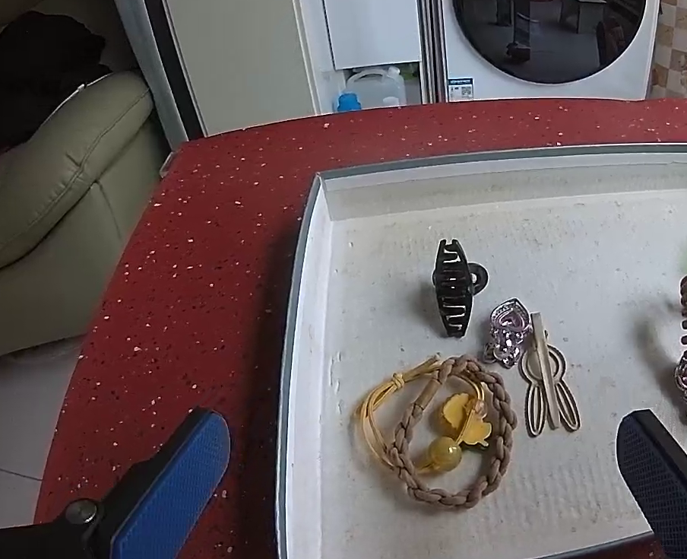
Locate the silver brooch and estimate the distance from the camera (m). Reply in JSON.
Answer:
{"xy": [504, 329], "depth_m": 0.199}

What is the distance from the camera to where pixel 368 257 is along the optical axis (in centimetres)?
26.2

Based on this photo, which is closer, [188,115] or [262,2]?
[262,2]

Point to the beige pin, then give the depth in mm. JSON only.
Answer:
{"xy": [546, 382], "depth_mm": 181}

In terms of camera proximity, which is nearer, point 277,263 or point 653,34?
point 277,263

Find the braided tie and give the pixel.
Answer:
(455,430)

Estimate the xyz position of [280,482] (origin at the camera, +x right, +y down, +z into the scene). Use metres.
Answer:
(-0.023, 0.068, 0.148)

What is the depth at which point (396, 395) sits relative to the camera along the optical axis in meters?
0.196

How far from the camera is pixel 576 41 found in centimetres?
97.4

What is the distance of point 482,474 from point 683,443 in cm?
8.7

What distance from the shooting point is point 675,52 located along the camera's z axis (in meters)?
0.961

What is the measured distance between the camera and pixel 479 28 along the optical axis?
3.268 ft

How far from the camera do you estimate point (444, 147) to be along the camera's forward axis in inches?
13.27

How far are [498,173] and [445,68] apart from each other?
85.4cm

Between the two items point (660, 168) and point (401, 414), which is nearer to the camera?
point (401, 414)

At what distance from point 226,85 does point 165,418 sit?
0.827 metres

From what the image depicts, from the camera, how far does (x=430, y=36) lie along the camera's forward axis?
0.888 meters

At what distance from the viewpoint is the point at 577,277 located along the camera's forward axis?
22.0 cm

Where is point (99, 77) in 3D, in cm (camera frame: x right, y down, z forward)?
(-59.9, -46.6, 93.7)

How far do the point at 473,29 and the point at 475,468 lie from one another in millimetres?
1110
